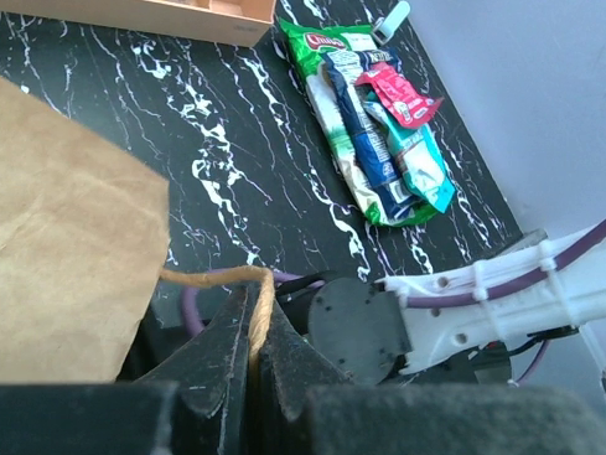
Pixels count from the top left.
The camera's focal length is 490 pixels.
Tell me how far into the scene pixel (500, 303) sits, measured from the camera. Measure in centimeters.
29.3 centimeters
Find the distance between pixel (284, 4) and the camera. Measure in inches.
25.5 inches
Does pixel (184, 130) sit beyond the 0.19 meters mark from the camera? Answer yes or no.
Yes
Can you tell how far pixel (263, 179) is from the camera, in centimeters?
50.9 centimeters
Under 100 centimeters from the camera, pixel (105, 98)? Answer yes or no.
Yes
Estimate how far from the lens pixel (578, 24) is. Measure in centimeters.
72.6 centimeters
